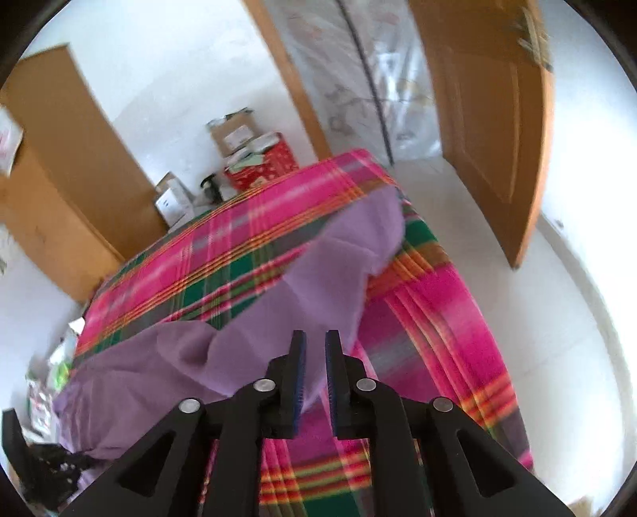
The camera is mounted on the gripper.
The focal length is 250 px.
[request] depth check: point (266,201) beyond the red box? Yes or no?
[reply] no
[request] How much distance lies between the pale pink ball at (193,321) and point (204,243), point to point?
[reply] can't see any pale pink ball
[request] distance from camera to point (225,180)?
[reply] ~123.1 centimetres
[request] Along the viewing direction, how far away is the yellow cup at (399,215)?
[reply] not in view
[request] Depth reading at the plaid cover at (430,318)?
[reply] ~17.2 centimetres
